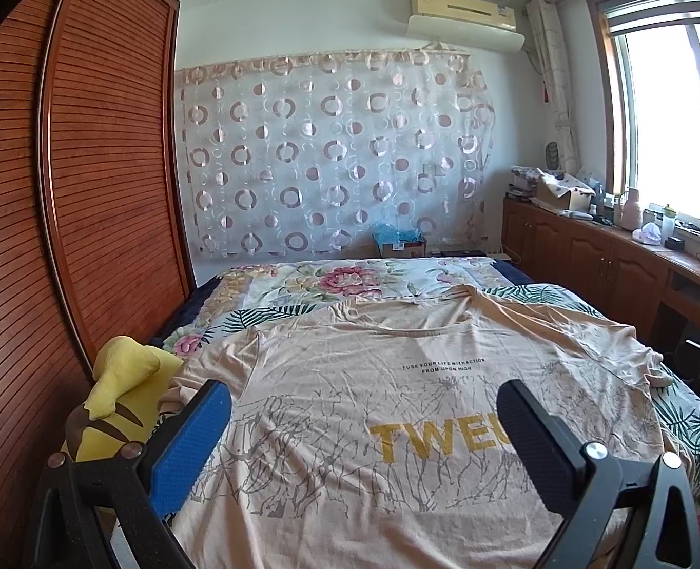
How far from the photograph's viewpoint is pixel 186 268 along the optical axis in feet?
4.300

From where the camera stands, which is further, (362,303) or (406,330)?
(362,303)

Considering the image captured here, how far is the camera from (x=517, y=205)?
80.08 inches

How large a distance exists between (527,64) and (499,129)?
68.5 centimetres

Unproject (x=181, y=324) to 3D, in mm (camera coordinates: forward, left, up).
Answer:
(964, 571, -128)

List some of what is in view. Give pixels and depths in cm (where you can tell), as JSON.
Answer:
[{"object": "yellow plush toy", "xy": [119, 403], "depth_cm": 42.2}, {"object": "circle-patterned curtain", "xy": [334, 157], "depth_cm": 203.6}, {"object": "bed", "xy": [350, 277], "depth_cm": 138.6}, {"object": "window", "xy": [688, 121]}, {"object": "wooden wardrobe", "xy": [88, 182]}, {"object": "T-shirt", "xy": [396, 413], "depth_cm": 30.3}]

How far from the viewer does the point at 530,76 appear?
71.66 inches

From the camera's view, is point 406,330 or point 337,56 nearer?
point 406,330

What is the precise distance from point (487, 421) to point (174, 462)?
0.973 feet

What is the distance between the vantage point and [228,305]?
1124mm

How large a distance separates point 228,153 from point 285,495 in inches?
86.96

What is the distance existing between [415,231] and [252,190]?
118.7 centimetres

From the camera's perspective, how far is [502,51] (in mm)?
1729

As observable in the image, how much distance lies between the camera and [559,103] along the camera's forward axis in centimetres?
161.3

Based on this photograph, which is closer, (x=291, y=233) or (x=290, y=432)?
(x=290, y=432)

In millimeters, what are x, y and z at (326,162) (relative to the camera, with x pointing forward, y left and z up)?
(2046, 162, 824)

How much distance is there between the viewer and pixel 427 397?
322 mm

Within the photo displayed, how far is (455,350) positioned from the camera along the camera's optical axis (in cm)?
39.7
